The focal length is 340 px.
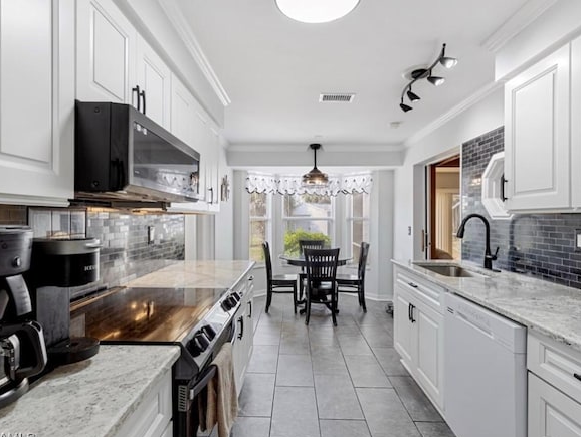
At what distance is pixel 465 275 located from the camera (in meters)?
2.90

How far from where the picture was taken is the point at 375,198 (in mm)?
5879

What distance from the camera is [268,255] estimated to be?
499 centimetres

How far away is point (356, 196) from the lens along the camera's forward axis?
20.6 ft

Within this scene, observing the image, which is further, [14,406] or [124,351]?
[124,351]

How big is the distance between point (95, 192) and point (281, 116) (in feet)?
9.80

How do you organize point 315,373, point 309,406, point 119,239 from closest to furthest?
point 119,239, point 309,406, point 315,373

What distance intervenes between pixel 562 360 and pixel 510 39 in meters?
1.85

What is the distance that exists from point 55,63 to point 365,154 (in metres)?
4.78

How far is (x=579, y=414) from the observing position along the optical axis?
1209 mm

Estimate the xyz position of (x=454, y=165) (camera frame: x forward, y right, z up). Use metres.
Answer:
(5.01, 2.36, 0.77)

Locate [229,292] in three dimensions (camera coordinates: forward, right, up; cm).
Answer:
(214, -38, -46)

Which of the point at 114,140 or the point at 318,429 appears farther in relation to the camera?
the point at 318,429

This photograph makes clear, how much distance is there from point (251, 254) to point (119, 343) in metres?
4.82

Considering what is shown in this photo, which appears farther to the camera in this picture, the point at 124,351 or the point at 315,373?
the point at 315,373

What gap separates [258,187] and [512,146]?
4175 millimetres

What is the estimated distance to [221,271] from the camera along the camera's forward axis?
111 inches

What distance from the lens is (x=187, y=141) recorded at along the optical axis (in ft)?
7.61

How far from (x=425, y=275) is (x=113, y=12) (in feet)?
7.64

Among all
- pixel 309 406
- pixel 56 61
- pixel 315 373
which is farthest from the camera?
pixel 315 373

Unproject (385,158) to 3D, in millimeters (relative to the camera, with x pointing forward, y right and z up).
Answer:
(5365, 1469, 938)

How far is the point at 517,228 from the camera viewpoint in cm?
266

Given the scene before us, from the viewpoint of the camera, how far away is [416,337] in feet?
8.76
